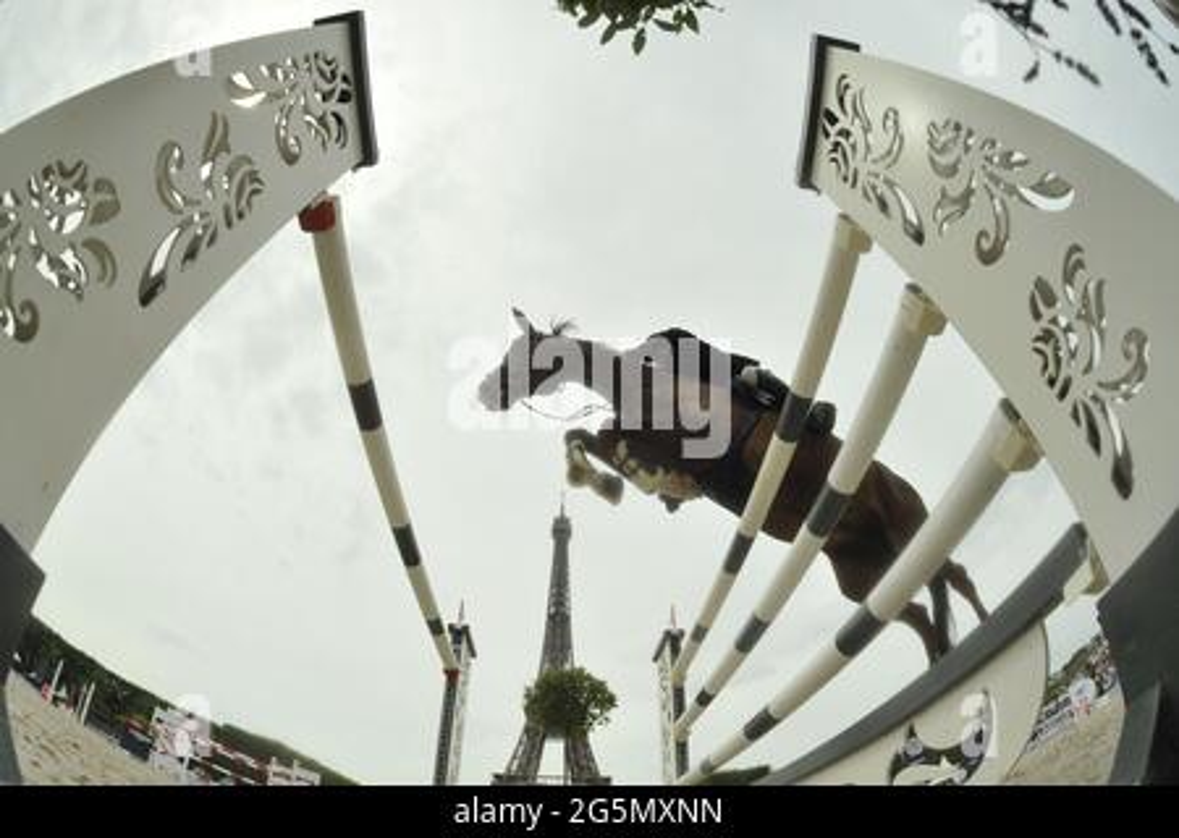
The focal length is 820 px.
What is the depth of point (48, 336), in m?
1.737
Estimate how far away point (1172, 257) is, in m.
1.566
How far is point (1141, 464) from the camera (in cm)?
159.9
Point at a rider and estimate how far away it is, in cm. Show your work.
Position in the image: (745, 378)
Edges: (656, 333), (834, 425)
Size in the image = √((834 − 656)² + (425 − 333)²) = 200 px
Physical size ≈ 119.3 cm
Depth = focal length × physical size / size in the image = 820 × 119.3 / 200 = 489.1 cm
